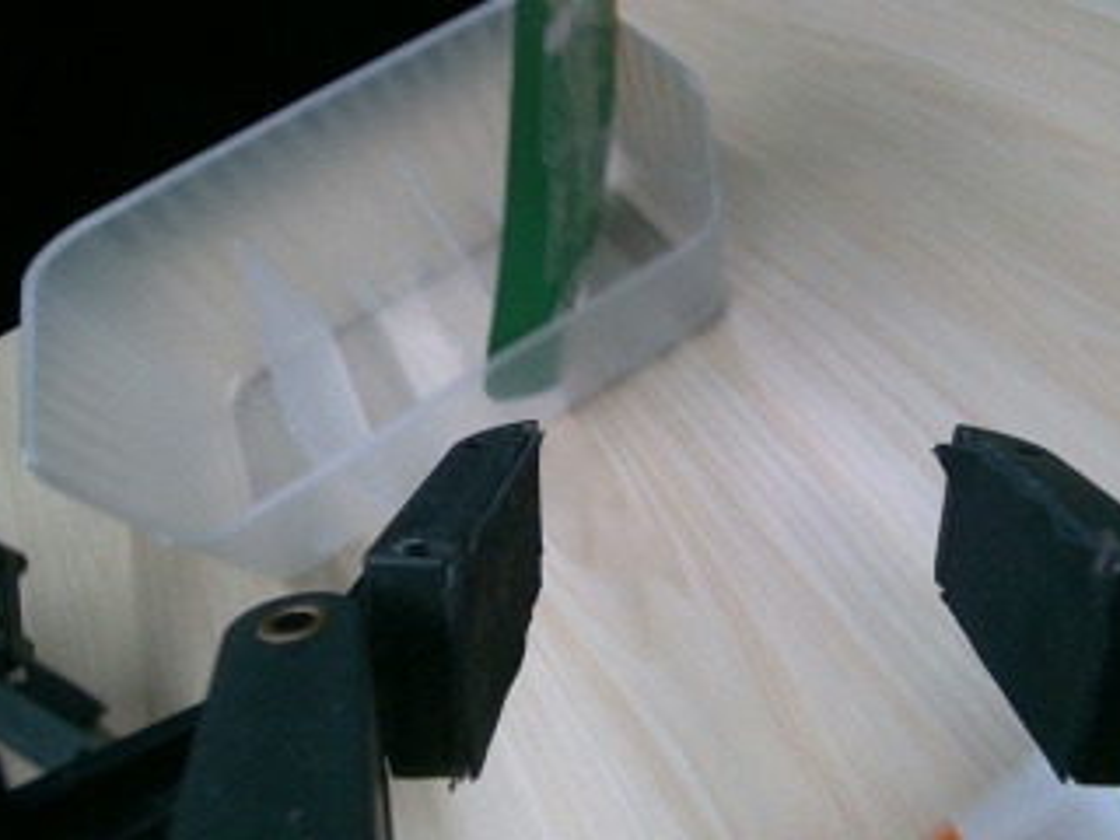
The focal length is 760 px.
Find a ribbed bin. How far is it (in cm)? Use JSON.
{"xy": [155, 281], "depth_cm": 31.4}
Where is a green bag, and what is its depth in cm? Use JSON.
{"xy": [554, 176], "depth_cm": 22.5}
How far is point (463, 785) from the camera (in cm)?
22.9
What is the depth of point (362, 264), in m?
0.35
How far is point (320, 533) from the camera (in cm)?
27.1
